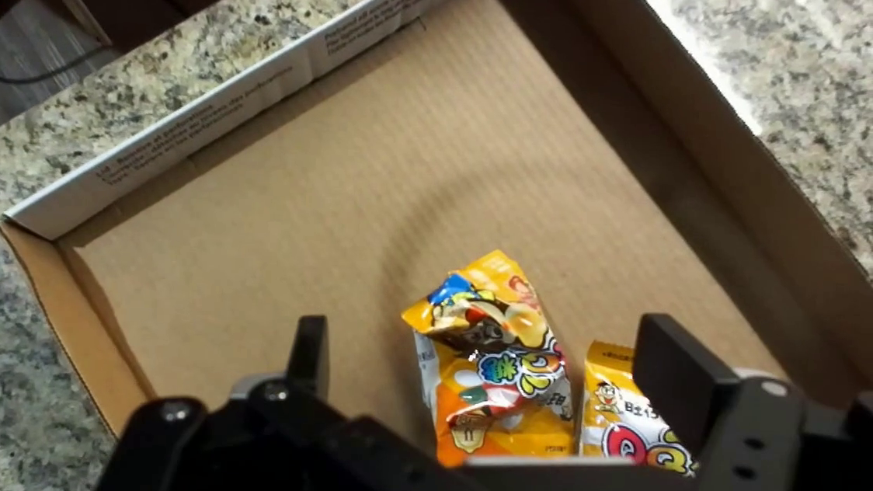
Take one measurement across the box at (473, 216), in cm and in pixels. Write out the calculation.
Actual size ~ 36.5 cm
Edges: (23, 265), (792, 183)
Size in the image = sqrt((792 - 23)**2 + (265 - 183)**2) = 773 px
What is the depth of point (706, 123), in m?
0.29
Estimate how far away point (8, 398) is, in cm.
29.4
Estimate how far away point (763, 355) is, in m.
0.30
